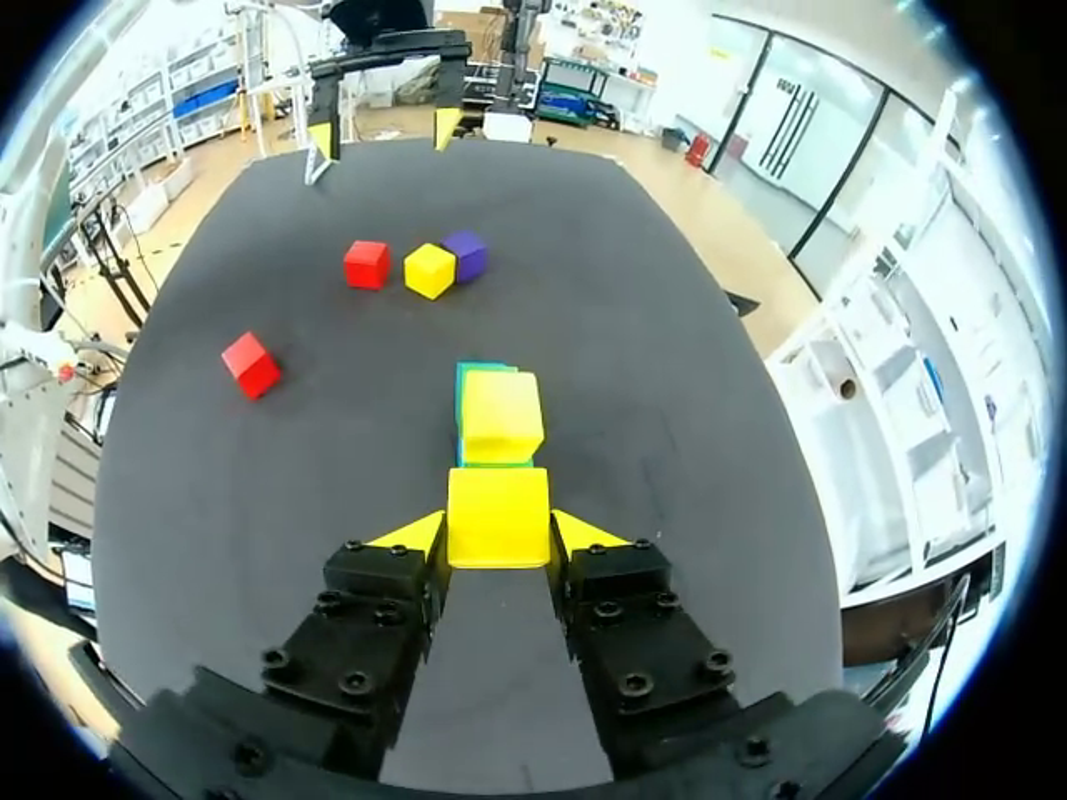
Edge to edge, the yellow cube at (497, 507) spans 0.03 metres.
Comparing how far the yellow cube at (497, 507) and the red cube at (245, 357) are from the camera, the farther is the red cube.
